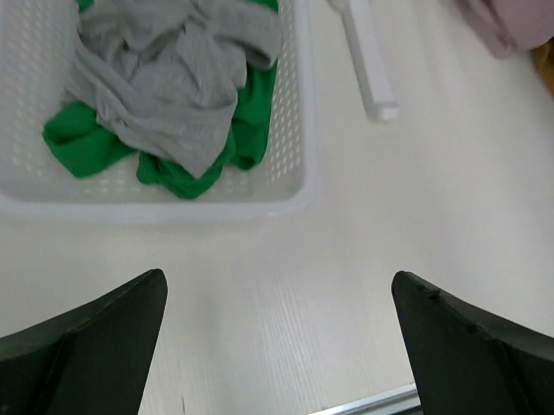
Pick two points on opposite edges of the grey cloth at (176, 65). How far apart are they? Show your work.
Physical span ≈ 13.4 cm
Edges: (80, 20), (237, 95)
Span in pixels = √((237 - 80)² + (95 - 20)²) = 174 px
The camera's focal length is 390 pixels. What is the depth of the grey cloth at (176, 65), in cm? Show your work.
Distance from the camera = focal length · physical span / span in pixels = 390 · 13.4 / 174 = 30.0 cm
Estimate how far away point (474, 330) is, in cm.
8.8
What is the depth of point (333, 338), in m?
0.41
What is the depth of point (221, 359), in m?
0.39
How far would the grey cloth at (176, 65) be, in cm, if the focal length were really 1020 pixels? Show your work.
Distance from the camera = focal length · physical span / span in pixels = 1020 · 13.4 / 174 = 78.6 cm
